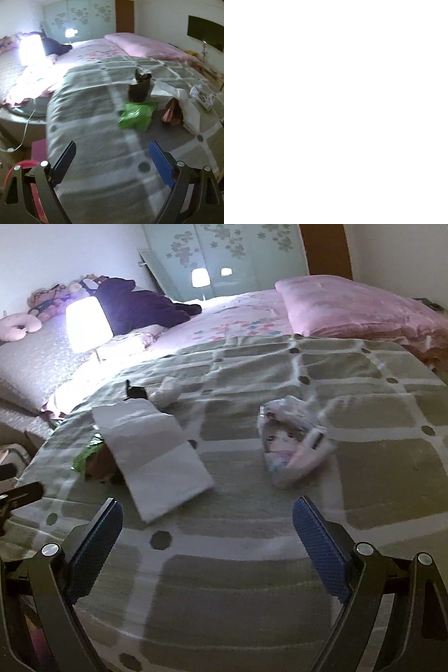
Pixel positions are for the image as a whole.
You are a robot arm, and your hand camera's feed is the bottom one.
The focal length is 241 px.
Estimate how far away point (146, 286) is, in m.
2.657
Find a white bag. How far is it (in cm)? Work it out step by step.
Location: (156, 454)
Edge pixels: (118, 467), (185, 432)
Size in the image = sqrt((185 - 118)^2 + (467 - 432)^2) = 76 px
Real size ≈ 6.1 cm
Distance = focal length * real size / size in the image = 241 * 6.1 / 76 = 19.3 cm
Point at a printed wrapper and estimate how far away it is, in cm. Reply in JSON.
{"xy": [288, 451], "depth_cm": 16.5}
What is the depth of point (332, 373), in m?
0.274
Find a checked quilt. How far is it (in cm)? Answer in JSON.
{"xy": [385, 462], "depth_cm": 15.7}
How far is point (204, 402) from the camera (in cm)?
28.5
